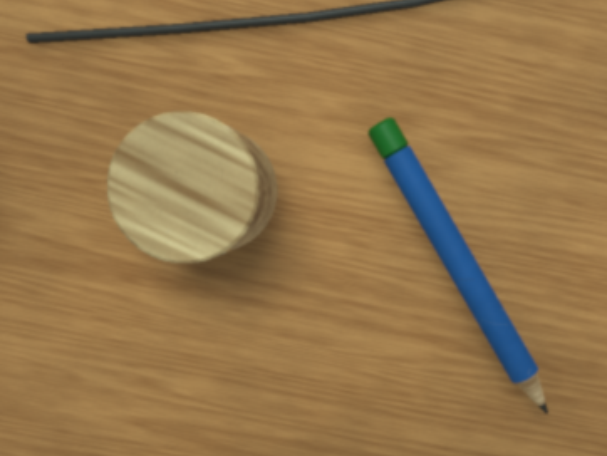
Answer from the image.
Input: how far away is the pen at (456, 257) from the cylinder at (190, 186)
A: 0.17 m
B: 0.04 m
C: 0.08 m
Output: C: 0.08 m
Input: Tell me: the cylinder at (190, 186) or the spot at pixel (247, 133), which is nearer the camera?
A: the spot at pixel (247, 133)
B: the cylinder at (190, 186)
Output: B: the cylinder at (190, 186)
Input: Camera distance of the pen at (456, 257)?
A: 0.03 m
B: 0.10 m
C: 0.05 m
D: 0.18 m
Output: D: 0.18 m
